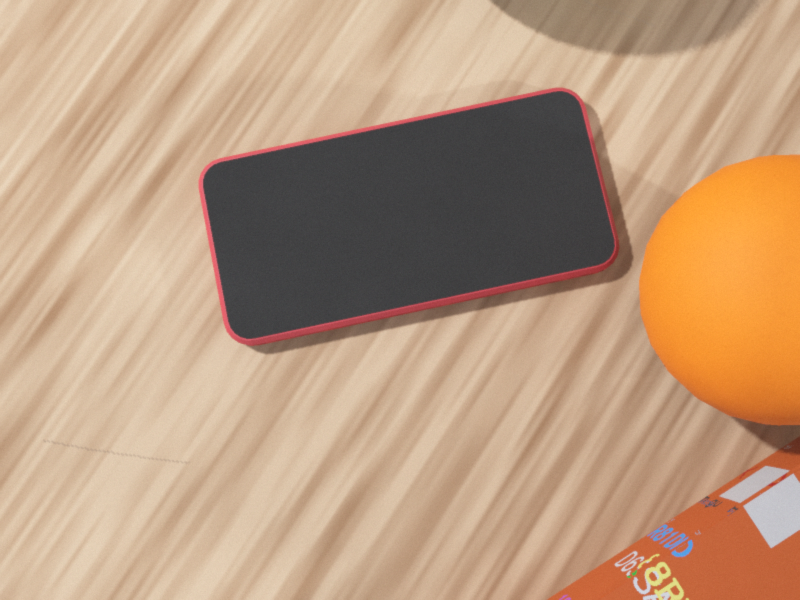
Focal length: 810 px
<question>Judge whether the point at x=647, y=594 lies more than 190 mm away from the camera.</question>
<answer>Yes</answer>
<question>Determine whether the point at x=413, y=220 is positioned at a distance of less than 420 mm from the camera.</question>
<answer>Yes</answer>
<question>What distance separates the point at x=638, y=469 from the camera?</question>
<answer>About 282 mm</answer>
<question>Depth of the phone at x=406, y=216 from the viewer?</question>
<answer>About 286 mm</answer>
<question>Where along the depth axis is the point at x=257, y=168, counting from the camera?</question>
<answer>About 289 mm</answer>
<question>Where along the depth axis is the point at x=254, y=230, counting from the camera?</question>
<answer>About 286 mm</answer>
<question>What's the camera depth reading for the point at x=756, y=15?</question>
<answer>About 301 mm</answer>
